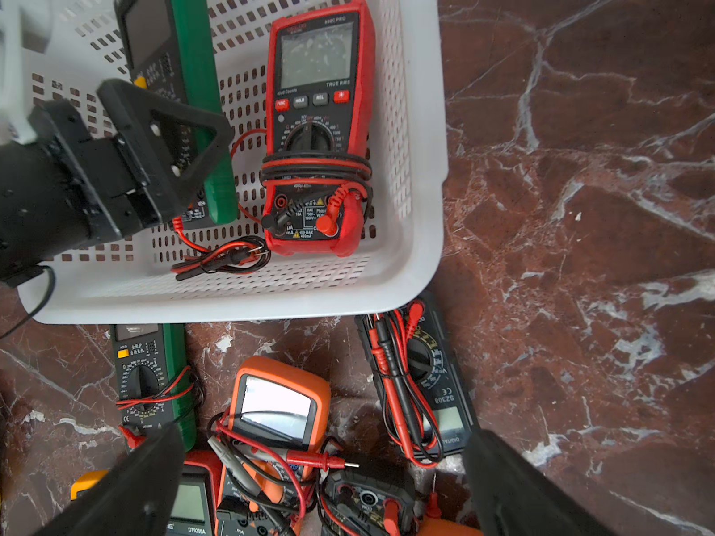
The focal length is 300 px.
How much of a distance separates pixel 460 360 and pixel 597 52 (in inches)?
9.11

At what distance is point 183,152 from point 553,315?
0.285 metres

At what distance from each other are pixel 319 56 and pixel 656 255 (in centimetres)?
26.9

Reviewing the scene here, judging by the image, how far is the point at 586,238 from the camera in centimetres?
24.0

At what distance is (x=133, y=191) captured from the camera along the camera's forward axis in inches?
6.12

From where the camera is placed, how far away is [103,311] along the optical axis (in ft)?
0.676

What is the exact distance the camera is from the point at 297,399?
23.4cm

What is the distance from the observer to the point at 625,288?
23.6 centimetres

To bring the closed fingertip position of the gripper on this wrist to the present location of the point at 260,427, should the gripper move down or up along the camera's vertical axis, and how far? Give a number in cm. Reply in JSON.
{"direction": "down", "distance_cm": 7.3}

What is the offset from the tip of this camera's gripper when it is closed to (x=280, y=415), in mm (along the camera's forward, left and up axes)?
(144, 52, -61)

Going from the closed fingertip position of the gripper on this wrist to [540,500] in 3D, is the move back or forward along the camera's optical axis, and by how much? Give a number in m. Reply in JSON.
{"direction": "back", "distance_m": 0.024}

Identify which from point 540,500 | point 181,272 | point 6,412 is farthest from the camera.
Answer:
point 6,412

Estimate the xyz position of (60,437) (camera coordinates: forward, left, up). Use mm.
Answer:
(359, 401, -215)

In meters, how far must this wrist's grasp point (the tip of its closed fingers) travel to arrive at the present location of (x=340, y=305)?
0.081

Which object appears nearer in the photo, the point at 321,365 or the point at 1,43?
the point at 1,43

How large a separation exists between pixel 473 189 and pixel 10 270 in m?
0.297

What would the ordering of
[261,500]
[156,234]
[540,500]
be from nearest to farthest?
[540,500] → [261,500] → [156,234]

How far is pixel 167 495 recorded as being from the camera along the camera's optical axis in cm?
7.9

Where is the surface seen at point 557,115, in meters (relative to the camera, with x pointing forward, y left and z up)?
(0.243, -0.145, 0.105)

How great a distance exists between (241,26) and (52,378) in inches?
18.76

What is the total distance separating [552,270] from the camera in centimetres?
24.4

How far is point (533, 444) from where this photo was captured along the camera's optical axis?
0.247 metres

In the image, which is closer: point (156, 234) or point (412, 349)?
point (412, 349)

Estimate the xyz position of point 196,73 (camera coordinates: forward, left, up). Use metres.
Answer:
(0.192, 0.109, 0.122)

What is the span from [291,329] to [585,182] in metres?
0.261

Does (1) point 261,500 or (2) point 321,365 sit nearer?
(1) point 261,500

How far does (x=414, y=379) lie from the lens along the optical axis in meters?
0.233
